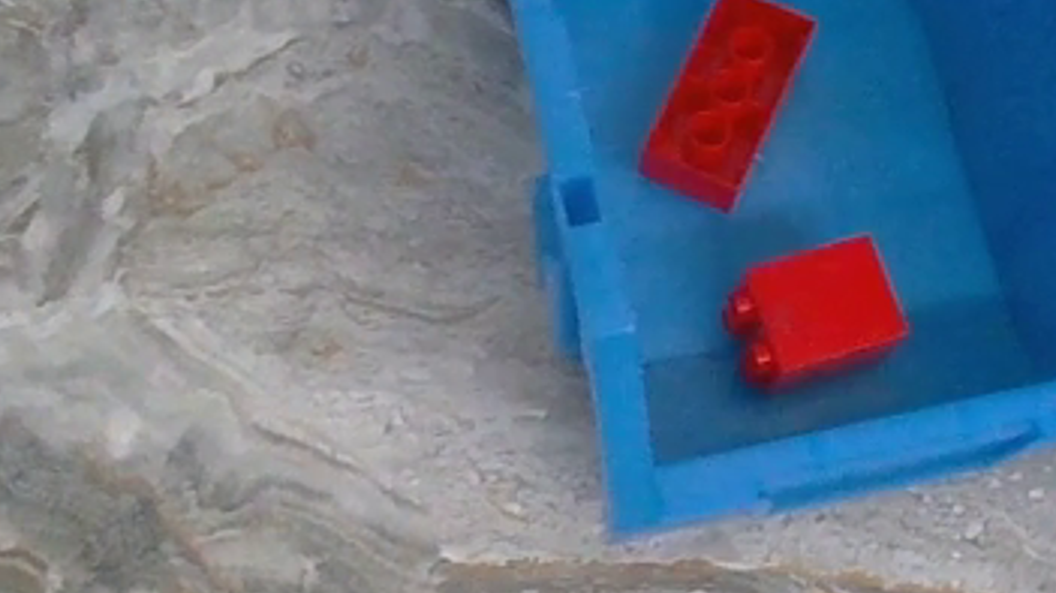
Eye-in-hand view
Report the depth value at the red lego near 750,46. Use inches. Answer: 14.7 in, roughly.
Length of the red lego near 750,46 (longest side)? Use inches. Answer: Probably 2.6 in.
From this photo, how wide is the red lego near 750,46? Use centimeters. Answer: About 3.1 cm across.
